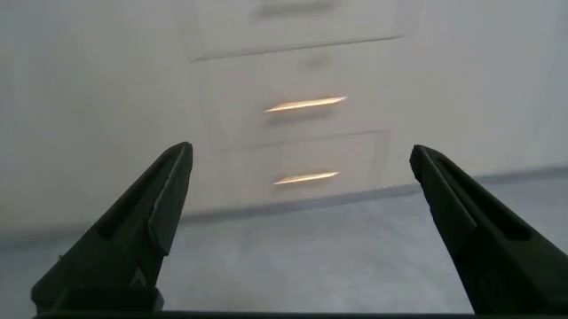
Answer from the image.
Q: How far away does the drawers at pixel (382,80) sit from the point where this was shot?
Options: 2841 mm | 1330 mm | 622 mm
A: 622 mm
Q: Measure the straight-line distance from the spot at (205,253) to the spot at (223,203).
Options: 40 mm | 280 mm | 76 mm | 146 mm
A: 146 mm
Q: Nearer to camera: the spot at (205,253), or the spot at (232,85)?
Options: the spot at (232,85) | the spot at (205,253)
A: the spot at (232,85)
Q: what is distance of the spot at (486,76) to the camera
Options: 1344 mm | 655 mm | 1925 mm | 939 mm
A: 655 mm
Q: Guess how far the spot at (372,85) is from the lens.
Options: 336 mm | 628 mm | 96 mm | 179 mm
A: 628 mm
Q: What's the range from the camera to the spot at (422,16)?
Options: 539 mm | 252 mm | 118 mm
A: 539 mm
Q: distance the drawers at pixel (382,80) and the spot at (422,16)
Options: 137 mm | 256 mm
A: 137 mm
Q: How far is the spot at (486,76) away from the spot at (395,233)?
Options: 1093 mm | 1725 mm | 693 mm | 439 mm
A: 439 mm
